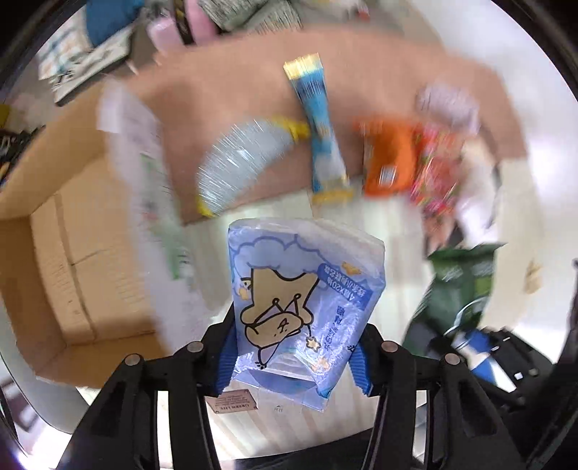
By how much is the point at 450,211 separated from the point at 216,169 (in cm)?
31.0

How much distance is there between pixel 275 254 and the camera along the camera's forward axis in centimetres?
8.7

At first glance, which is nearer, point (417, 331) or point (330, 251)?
point (330, 251)

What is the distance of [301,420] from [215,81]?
1.755 feet

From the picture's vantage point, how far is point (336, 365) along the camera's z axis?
0.297ft

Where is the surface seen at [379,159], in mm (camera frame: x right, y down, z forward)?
(100, -98, 222)

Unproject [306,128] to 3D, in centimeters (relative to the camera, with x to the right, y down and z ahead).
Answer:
(1.9, -14.0, 23.6)

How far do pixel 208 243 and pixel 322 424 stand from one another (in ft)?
1.206

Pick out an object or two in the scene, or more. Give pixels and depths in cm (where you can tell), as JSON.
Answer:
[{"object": "striped counter", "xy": [274, 206], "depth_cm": 24.7}, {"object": "orange bag", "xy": [390, 159], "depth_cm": 21.4}, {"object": "open cardboard box", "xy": [72, 253]}, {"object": "pale blue tissue pack", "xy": [302, 311], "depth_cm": 9.1}, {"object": "blue stick pack", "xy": [322, 137], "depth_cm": 22.6}, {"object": "silver pouch", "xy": [235, 163], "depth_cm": 23.6}]

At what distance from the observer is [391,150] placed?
21.3cm

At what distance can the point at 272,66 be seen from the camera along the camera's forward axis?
0.220m

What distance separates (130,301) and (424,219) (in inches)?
16.67

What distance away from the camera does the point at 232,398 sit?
0.281 m

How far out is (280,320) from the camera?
95 millimetres

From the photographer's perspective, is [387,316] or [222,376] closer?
[222,376]

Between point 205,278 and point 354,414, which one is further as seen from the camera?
point 354,414

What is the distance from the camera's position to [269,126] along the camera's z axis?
23.3 cm

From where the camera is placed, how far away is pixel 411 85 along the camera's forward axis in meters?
0.239
